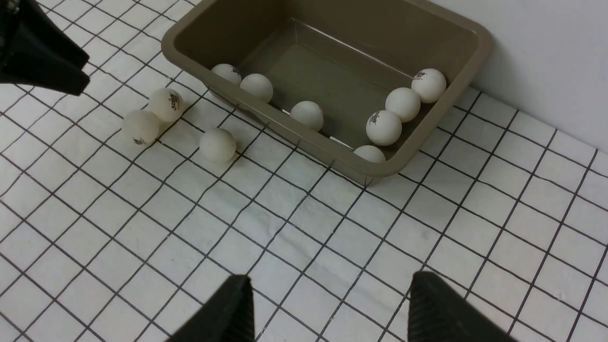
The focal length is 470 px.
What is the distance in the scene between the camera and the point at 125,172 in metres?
0.561

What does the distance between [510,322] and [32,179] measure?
0.542m

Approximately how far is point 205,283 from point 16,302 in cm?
19.0

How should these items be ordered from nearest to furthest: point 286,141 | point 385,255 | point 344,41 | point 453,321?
1. point 453,321
2. point 385,255
3. point 286,141
4. point 344,41

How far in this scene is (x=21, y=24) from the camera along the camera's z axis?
0.395 m

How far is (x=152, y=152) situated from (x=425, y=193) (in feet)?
1.056

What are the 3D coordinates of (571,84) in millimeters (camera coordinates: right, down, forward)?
(285, -92, 507)

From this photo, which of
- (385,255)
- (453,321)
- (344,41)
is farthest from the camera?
(344,41)

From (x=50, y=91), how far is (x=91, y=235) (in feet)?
0.753

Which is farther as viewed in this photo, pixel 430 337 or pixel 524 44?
pixel 524 44

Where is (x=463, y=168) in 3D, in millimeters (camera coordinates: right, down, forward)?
(181, -2, 537)

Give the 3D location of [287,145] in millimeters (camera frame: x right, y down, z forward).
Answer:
(-19, -31, 567)

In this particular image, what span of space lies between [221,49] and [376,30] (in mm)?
193

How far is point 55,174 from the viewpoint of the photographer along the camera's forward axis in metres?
0.563

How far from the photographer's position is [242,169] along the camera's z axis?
0.553 meters

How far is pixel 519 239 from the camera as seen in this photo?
1.603 feet

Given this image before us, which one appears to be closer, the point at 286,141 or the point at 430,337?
the point at 430,337

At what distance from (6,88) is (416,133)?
53.7 cm

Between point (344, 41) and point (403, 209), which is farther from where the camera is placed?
point (344, 41)

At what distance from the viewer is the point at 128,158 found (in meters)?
0.571

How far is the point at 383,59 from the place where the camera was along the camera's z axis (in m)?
0.616

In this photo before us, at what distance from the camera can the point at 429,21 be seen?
1.778 feet

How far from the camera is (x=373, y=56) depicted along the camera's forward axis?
622 mm
